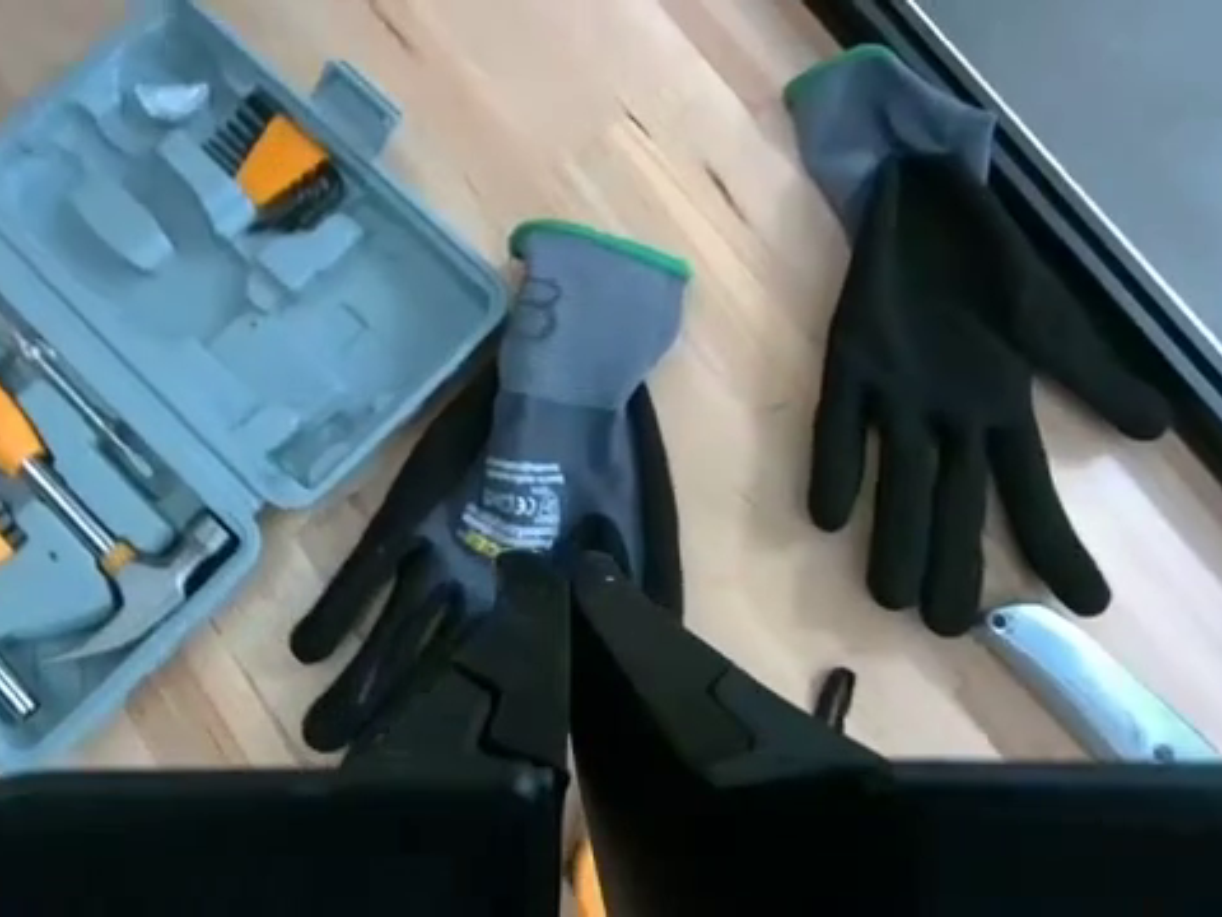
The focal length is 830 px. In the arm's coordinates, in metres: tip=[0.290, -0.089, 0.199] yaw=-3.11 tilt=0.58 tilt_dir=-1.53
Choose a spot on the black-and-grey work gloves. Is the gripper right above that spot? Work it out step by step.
Black-and-grey work gloves: pixel (505, 520)
Spot straight below the gripper: (529, 629)
Offset right in the image ~ -0.009 m
Offset up in the image ~ 0.038 m
Image right, in the arm's axes = (cos(yaw), sin(yaw)) = (cos(-3.11), sin(-3.11)) = (-1.000, -0.032)
Image up, in the arm's axes = (-sin(yaw), cos(yaw)) = (0.032, -1.000)
Move = offset right * image right + offset up * image up = -0.009 * (-1.000, -0.032) + 0.038 * (0.032, -1.000) = (0.010, -0.038) m
New position = tip + move = (0.290, -0.089) + (0.010, -0.038) = (0.300, -0.127) m
Length of the move = sqrt(0.010**2 + (-0.038)**2) = 0.039 m
Lined up (within 0.02 m)? 0.039 >= 0.02, so no
